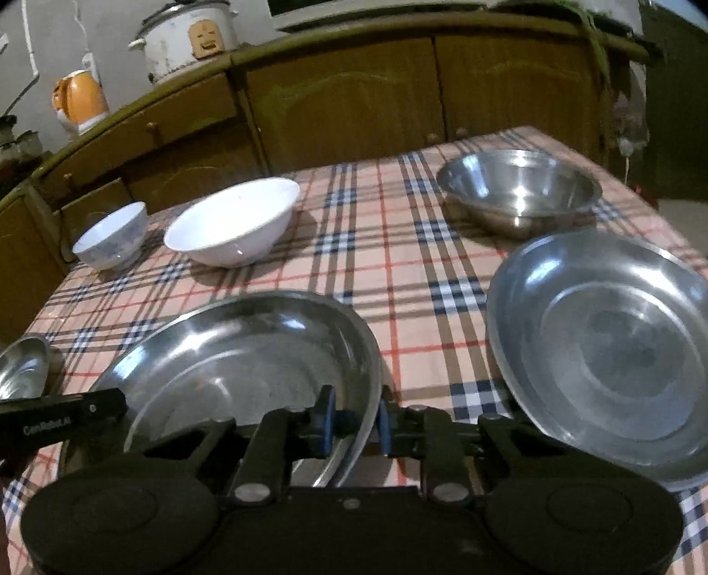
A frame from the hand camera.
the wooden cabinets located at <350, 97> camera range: 582 mm
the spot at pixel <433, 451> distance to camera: 68 mm
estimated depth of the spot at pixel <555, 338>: 191 mm
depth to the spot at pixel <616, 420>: 137 mm
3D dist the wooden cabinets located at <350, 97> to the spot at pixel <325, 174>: 223 mm
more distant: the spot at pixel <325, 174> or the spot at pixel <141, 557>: the spot at pixel <325, 174>
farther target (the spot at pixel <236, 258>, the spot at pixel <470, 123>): the spot at pixel <470, 123>
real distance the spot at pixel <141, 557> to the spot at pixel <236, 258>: 295 mm
